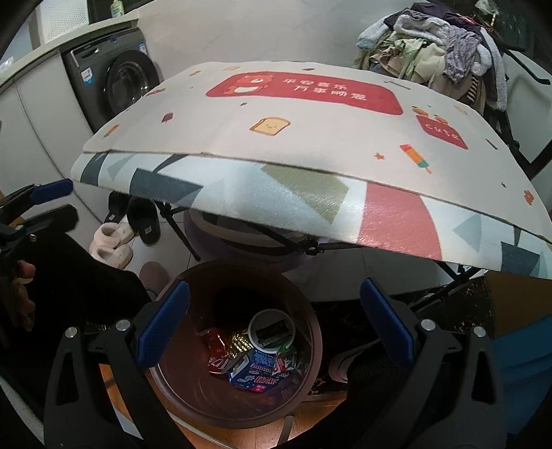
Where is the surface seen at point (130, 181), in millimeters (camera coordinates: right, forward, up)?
(-190, 228, 55)

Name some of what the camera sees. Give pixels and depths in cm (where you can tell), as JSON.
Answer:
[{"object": "washing machine", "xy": [112, 85]}, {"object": "patterned mat", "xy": [293, 137], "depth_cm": 23.4}, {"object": "white cup", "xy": [271, 327], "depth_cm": 36.4}, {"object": "blue-white carton", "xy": [256, 375], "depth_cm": 31.8}, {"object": "brown round trash bin", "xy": [312, 332], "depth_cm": 25.8}]

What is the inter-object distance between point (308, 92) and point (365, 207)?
268 mm

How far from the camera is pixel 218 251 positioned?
0.557 meters

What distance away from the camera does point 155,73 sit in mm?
893

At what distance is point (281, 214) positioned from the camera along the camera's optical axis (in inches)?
7.26

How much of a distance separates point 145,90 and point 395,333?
56.61 inches

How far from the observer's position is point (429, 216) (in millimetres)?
163

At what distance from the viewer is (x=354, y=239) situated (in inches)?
6.66

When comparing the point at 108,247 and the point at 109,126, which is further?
the point at 108,247

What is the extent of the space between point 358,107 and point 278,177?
0.210 meters

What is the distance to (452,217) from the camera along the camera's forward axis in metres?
0.159

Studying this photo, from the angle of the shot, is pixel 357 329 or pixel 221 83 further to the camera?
pixel 357 329

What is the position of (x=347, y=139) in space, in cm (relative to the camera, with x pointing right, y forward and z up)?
(8.4, 22.9, 9.9)

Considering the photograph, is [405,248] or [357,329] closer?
[405,248]

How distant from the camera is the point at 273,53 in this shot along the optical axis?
93.5cm

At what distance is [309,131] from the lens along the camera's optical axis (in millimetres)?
242

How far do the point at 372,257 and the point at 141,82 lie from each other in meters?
1.481
